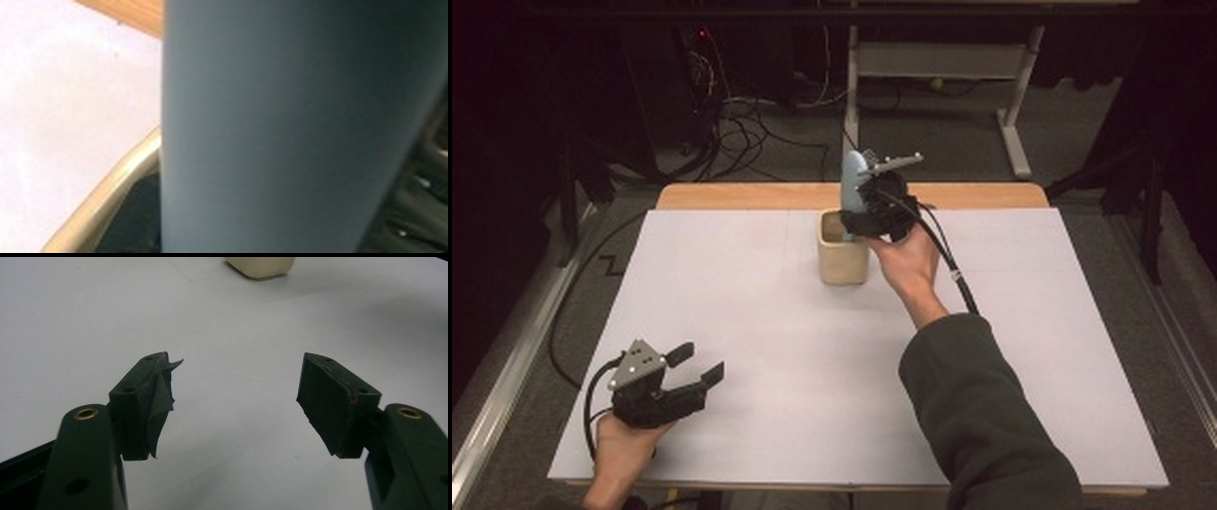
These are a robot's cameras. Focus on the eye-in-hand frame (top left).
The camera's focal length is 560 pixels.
camera depth of point (21, 62) (mm): 341
point-to-point distance point (62, 149)–point (21, 213) (mm): 41
range to point (62, 149) (mm): 296
camera range to point (62, 169) (mm): 287
point (42, 144) camera depth (mm): 299
